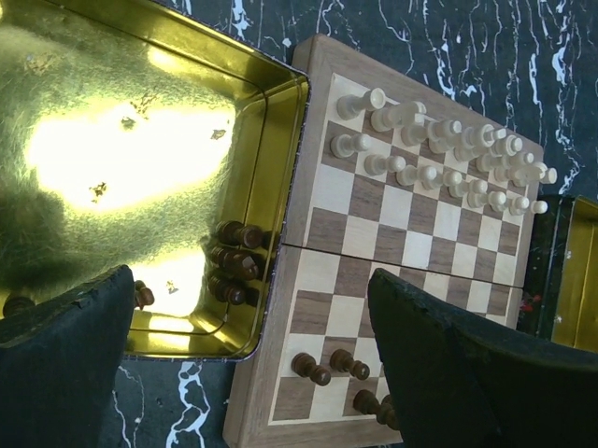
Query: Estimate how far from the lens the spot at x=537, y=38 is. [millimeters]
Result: Along the camera's viewing axis, the spot at x=537, y=38 is 456 mm out.
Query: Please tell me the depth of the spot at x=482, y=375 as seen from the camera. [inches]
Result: The camera sees the spot at x=482, y=375 at a depth of 3.1 in.
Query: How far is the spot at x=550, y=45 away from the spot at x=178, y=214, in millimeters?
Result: Going straight from the spot at x=550, y=45 to the spot at x=178, y=214 covers 457 mm.
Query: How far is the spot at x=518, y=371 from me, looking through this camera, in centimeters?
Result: In this image, the depth of the spot at x=518, y=371 is roughly 6.8 cm.
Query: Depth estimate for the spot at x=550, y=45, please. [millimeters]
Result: The camera is separated from the spot at x=550, y=45 by 470 mm.
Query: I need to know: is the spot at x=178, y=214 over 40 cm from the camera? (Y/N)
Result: N.
